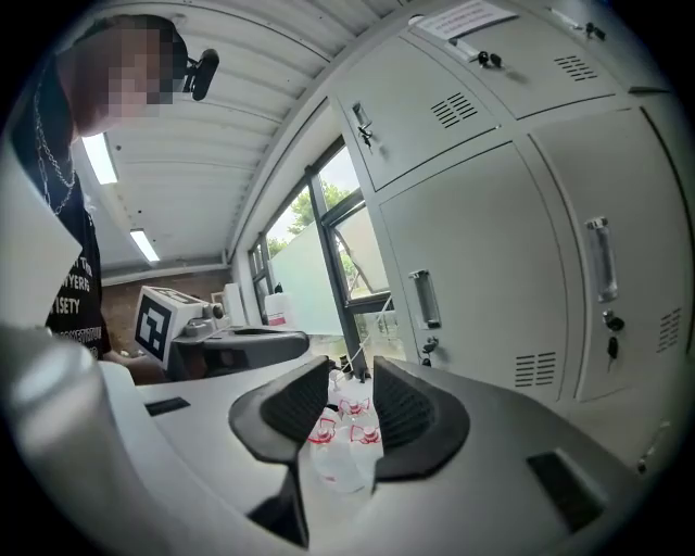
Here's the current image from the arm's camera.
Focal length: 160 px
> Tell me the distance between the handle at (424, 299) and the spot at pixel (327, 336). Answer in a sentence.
A straight line from the handle at (424, 299) to the spot at pixel (327, 336) would be 177.8 centimeters long.
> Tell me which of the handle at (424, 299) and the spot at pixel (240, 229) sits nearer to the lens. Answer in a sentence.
Out of the handle at (424, 299) and the spot at pixel (240, 229), closest to the camera is the handle at (424, 299).
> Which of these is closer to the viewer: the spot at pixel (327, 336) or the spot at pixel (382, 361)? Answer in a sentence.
Looking at the spot at pixel (327, 336) and the spot at pixel (382, 361), the camera sits closer to the spot at pixel (382, 361).
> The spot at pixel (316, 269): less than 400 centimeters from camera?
yes
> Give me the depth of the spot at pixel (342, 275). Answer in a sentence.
The z-distance from the camera to the spot at pixel (342, 275) is 150.2 centimeters.
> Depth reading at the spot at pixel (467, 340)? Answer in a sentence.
The camera sees the spot at pixel (467, 340) at a depth of 22.8 centimeters.
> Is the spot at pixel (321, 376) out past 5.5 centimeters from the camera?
yes
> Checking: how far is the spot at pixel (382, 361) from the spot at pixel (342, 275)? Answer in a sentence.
The direct distance between the spot at pixel (382, 361) and the spot at pixel (342, 275) works out to 141.1 centimeters.
